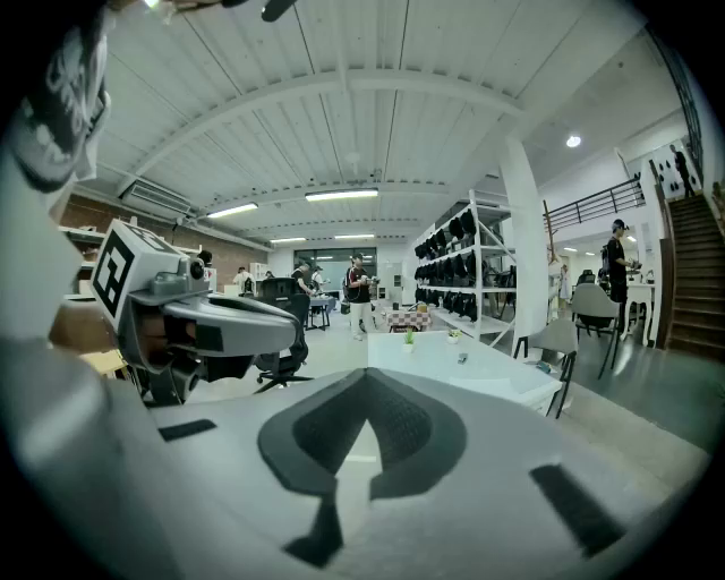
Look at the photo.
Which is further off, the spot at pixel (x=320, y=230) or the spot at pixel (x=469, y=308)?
the spot at pixel (x=320, y=230)
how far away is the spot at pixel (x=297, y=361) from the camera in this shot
4.6 feet
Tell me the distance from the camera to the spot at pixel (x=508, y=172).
4.3 feet
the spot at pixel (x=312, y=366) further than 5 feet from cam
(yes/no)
yes
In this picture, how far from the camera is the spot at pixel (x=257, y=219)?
13.7 feet
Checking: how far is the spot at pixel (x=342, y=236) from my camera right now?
15.6 feet
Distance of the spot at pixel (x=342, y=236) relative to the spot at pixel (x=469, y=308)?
13.0 feet
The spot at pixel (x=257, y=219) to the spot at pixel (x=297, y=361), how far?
14.6 feet
